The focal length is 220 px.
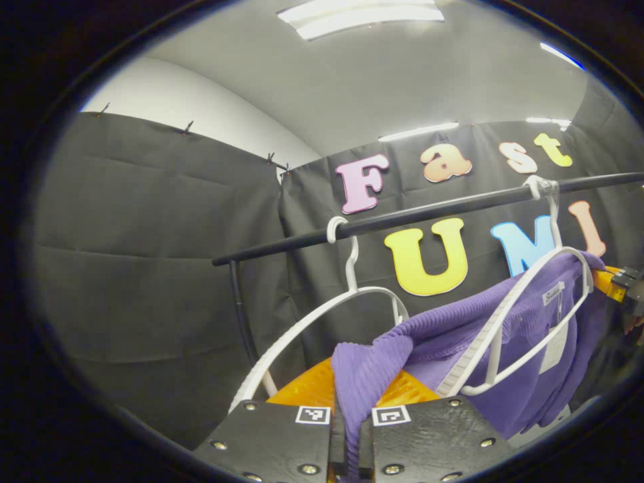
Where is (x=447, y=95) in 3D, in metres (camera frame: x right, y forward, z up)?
(1.268, 1.471, 1.806)

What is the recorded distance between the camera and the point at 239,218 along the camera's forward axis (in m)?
0.921

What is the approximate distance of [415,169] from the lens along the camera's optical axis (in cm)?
90.2

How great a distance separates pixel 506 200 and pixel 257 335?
2.878 ft

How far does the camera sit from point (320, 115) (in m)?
2.047

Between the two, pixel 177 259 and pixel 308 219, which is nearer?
pixel 177 259

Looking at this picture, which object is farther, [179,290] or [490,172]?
[490,172]

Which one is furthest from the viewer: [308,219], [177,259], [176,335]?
[308,219]

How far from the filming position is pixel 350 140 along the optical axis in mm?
2526

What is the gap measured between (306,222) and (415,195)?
1.766 feet

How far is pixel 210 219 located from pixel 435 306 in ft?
3.145

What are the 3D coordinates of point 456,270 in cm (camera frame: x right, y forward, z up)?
(50.0, 68.3, -12.5)

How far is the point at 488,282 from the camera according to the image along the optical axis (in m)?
0.600

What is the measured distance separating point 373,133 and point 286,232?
2148mm

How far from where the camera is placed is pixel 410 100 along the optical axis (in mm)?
1704

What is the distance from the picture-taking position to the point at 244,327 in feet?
0.976

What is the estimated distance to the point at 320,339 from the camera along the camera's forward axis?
2.640 ft
